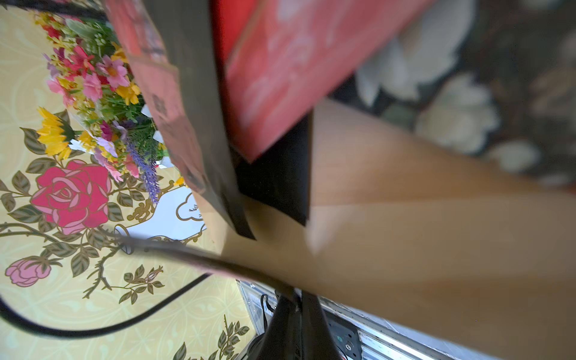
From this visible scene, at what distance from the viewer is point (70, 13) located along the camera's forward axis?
102 mm

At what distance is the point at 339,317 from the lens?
35.0 cm

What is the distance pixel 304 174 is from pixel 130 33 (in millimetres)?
83

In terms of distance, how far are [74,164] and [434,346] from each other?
65.3 centimetres

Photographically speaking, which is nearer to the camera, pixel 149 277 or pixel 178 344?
pixel 149 277

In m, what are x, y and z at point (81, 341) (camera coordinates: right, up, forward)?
(-0.415, -0.291, 0.393)

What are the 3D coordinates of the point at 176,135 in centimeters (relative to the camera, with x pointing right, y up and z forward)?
(-5.1, 1.8, 8.7)

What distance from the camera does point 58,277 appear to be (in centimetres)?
37.4

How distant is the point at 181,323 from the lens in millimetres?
523

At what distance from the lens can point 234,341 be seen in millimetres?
635

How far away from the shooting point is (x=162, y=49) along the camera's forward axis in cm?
6.6

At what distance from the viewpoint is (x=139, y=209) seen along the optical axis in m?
0.463

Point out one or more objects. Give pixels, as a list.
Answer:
- board [405,217]
- thin tea bag [199,259]

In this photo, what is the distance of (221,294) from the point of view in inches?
23.86

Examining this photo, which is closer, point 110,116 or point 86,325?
point 110,116

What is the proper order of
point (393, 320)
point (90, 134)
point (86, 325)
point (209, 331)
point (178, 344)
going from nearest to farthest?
point (393, 320)
point (90, 134)
point (86, 325)
point (178, 344)
point (209, 331)

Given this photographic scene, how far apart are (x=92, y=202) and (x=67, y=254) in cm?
9.5

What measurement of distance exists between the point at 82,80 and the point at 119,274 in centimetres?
37.9
